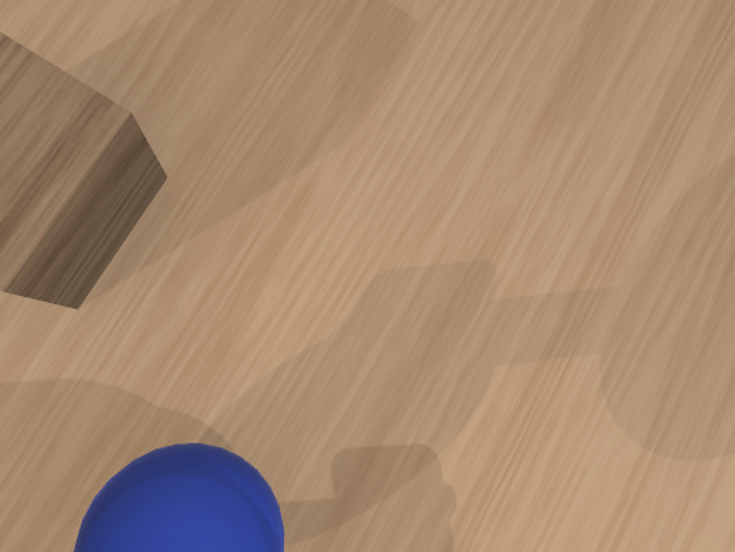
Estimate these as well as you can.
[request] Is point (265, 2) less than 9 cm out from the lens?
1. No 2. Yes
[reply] 1. No
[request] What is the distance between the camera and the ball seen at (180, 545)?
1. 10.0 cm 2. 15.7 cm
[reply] 1. 10.0 cm
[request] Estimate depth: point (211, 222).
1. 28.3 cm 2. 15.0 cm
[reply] 2. 15.0 cm
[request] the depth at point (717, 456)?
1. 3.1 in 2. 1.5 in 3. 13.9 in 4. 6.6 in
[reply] 4. 6.6 in
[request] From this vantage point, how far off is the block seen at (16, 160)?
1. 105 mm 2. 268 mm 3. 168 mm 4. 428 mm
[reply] 1. 105 mm
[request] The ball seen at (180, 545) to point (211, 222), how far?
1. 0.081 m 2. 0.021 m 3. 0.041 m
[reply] 1. 0.081 m
